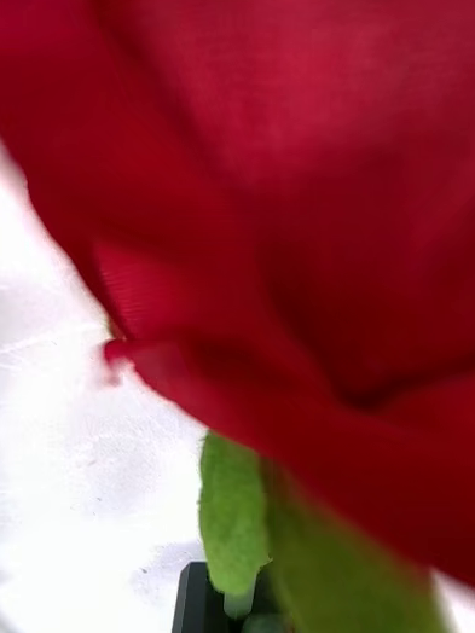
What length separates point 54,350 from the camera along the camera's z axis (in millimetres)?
98

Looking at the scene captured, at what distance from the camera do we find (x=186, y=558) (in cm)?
11.1

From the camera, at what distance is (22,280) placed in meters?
0.094

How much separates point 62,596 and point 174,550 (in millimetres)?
32

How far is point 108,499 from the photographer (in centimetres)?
10.6

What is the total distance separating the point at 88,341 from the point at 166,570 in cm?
6.0

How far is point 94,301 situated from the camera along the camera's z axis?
0.094m

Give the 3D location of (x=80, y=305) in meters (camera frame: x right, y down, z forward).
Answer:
(-0.032, -0.002, 0.095)

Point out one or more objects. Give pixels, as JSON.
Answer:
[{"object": "big red bloom", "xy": [307, 169]}]

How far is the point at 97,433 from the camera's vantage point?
102 millimetres

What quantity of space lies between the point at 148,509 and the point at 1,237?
6.7 cm

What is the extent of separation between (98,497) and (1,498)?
0.022 metres

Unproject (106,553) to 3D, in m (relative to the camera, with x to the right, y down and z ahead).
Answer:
(-0.031, 0.057, 0.110)

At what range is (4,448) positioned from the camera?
0.337 ft

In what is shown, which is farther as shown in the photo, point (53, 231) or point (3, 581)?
point (3, 581)

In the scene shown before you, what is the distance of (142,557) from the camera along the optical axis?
0.361ft

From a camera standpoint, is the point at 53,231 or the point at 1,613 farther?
the point at 1,613
